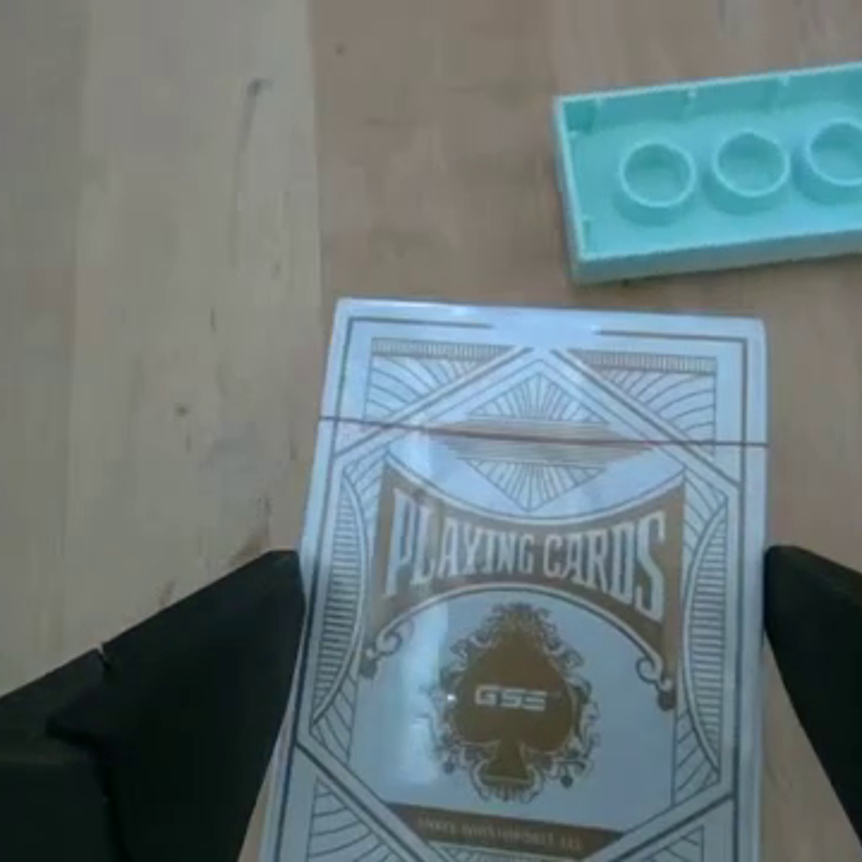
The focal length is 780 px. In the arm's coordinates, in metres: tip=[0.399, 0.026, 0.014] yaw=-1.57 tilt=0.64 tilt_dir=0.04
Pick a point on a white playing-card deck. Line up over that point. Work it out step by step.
White playing-card deck: at (525, 597)
Where the gripper would land: (525, 574)
Error right in the picture ≈ 0.000 m
Error up in the picture ≈ -0.004 m
Picture right, in the arm's axes = (cos(yaw), sin(yaw)) = (cos(-1.57), sin(-1.57)) = (0.001, -1.000)
Picture up, in the arm's axes = (-sin(yaw), cos(yaw)) = (1.000, 0.001)
Move = error right · picture right + error up · picture up = 0.000 · (0.001, -1.000) + (-0.004) · (1.000, 0.001) = (-0.004, 0.000) m
Target = tip + move = (0.399, 0.026) + (-0.004, 0.000) = (0.395, 0.026) m
Length of the move = √((-0.004)² + 0.000²) = 0.004 m
Lined up before moving (within 0.02 m)? 0.004 < 0.02, so yes
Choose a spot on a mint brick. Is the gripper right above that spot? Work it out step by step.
Mint brick: at (762, 166)
Where the gripper would land: (525, 574)
Error right in the picture ≈ 0.044 m
Error up in the picture ≈ 0.071 m
Picture right, in the arm's axes = (cos(yaw), sin(yaw)) = (cos(-1.57), sin(-1.57)) = (0.001, -1.000)
Picture up, in the arm's axes = (-sin(yaw), cos(yaw)) = (1.000, 0.001)
Move = error right · picture right + error up · picture up = 0.044 · (0.001, -1.000) + 0.071 · (1.000, 0.001) = (0.071, -0.044) m
Target = tip + move = (0.399, 0.026) + (0.071, -0.044) = (0.470, -0.018) m
Length of the move = √(0.071² + (-0.044)²) = 0.084 m
Lined up (within 0.02 m)? 0.084 ≥ 0.02, so no
